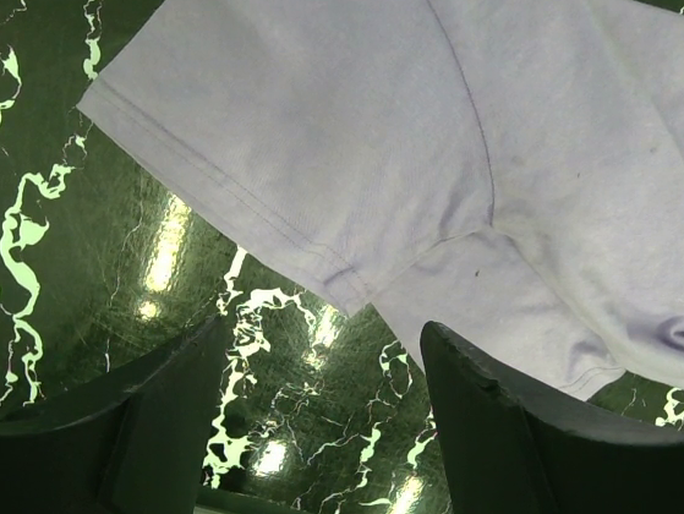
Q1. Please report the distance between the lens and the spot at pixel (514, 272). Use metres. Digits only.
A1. 0.291

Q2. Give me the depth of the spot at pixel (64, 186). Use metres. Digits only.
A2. 0.252

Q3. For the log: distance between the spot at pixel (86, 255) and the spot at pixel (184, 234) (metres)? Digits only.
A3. 0.057

